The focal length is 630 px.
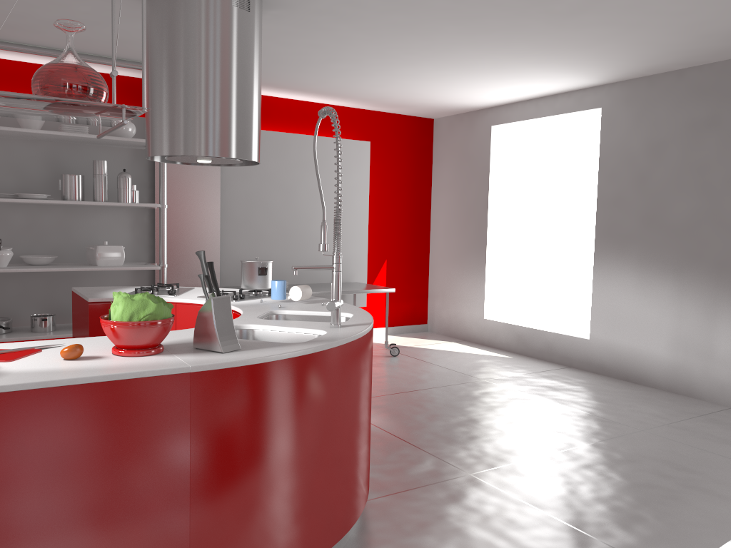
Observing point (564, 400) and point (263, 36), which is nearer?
point (263, 36)

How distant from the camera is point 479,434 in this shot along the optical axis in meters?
4.00

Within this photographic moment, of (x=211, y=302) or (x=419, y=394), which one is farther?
(x=419, y=394)

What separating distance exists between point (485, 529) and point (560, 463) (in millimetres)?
979

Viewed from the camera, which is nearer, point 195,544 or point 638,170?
point 195,544

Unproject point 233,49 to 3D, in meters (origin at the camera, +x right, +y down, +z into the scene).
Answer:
(-0.71, -1.20, 3.39)

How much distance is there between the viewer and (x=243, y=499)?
6.63 ft

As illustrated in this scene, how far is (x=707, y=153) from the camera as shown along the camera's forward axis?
16.0 ft

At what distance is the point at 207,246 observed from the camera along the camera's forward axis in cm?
591

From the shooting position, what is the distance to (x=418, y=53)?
15.7ft

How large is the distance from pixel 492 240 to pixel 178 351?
17.5ft

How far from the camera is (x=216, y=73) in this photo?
335cm

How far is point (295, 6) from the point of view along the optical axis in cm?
379

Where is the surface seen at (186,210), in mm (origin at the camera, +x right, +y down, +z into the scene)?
(-1632, -583, 5777)

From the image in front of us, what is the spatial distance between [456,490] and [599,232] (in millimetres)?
3379

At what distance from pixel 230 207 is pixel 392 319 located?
2505mm

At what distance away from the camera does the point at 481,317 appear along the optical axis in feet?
23.1

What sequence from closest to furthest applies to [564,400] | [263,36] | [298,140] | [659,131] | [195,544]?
1. [195,544]
2. [263,36]
3. [564,400]
4. [659,131]
5. [298,140]

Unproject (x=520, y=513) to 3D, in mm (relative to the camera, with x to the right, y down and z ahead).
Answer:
(712, 1103, 2915)

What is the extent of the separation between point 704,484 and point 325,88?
14.9ft

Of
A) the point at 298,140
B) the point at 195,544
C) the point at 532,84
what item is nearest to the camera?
the point at 195,544

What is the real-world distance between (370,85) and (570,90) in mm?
1864

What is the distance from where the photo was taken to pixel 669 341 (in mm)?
5162
